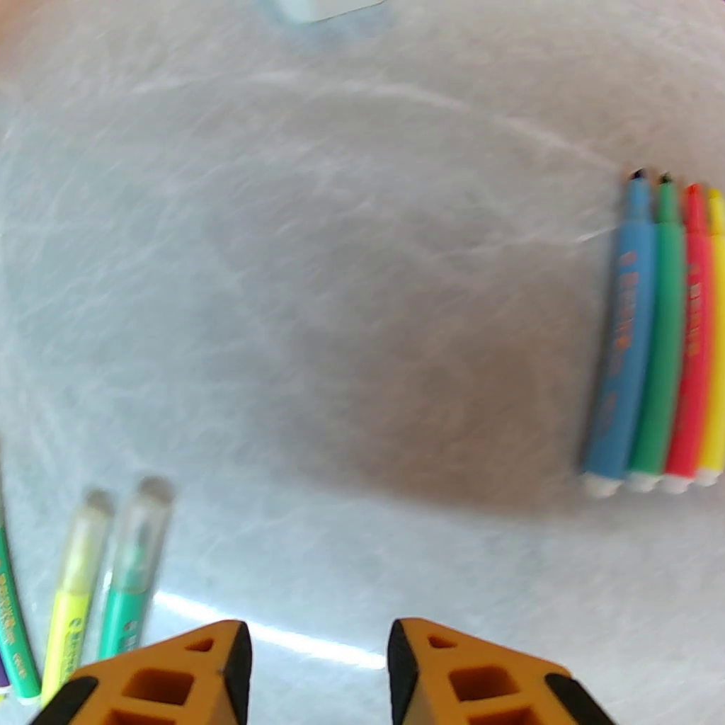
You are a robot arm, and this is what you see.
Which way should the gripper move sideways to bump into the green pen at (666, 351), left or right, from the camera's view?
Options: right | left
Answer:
right
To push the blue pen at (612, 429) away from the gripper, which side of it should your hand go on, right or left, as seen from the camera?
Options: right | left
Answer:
left
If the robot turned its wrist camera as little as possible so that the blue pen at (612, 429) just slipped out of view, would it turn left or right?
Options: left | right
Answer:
left
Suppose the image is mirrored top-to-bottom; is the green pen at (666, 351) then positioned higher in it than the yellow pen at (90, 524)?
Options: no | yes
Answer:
no
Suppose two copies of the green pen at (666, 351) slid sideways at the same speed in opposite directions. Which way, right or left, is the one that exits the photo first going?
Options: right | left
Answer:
right
